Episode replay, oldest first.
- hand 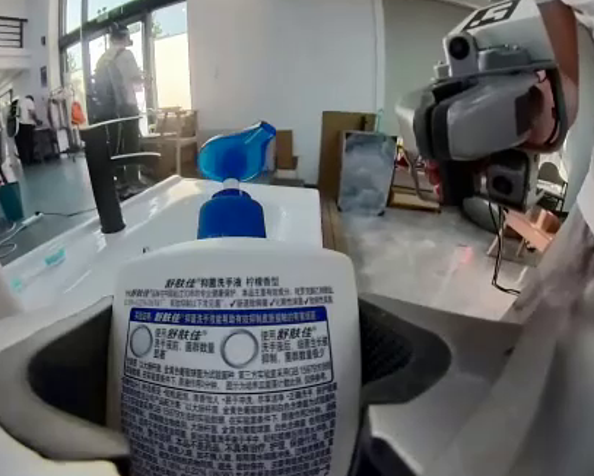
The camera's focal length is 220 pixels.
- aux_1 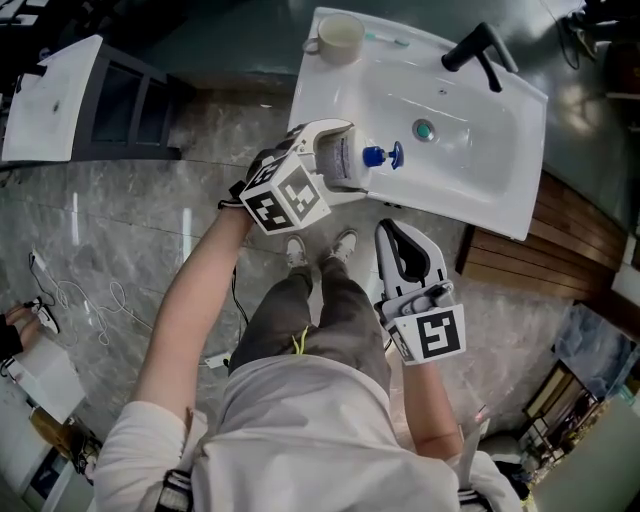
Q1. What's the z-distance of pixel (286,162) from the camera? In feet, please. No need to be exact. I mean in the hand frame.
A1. Close to 9 feet.

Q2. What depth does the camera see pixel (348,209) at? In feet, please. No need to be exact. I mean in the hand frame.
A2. The depth is 8 feet.

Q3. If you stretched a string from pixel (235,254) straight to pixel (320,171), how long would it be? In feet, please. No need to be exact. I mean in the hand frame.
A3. Roughly 9 feet.

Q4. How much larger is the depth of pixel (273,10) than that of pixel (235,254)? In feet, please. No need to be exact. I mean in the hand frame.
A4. Roughly 6 feet.

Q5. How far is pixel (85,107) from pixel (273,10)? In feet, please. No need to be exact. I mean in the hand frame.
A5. I'd say 13 feet.

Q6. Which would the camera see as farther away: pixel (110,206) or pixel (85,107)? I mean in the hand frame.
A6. pixel (85,107)

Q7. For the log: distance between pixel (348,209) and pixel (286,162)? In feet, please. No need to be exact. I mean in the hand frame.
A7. Around 3 feet, point to point.

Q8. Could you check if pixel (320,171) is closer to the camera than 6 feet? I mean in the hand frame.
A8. no

